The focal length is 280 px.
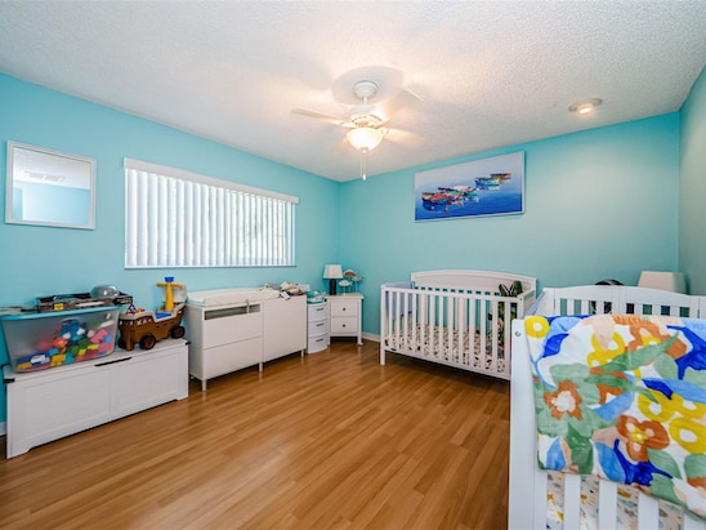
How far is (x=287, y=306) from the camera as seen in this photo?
3213mm

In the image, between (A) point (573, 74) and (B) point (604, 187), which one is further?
(B) point (604, 187)

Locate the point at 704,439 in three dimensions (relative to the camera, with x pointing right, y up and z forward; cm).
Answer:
(82, -41, 67)

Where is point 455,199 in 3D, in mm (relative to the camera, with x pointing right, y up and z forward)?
(1216, 781, 3393)

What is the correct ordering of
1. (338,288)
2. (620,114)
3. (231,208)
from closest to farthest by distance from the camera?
(620,114) < (231,208) < (338,288)

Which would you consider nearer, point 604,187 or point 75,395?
point 75,395

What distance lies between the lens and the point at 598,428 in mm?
769

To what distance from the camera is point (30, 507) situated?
131cm

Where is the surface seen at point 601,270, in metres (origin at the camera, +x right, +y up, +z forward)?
(2.29, -0.05, 2.64)

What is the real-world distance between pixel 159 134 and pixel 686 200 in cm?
435

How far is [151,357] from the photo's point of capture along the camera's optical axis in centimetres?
219

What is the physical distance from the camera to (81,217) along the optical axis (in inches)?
85.5

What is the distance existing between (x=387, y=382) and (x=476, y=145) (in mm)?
2580

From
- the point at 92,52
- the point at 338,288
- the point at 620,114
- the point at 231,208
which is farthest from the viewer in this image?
the point at 338,288

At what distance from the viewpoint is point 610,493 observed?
780 mm

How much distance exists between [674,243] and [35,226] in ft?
16.1

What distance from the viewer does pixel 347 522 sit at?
4.10 ft

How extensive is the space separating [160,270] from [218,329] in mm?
766

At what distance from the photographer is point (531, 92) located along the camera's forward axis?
6.71ft

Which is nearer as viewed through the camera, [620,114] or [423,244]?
[620,114]

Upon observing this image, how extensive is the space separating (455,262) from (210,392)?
9.48ft

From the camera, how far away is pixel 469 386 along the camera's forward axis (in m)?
2.62

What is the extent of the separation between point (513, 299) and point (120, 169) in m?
3.48
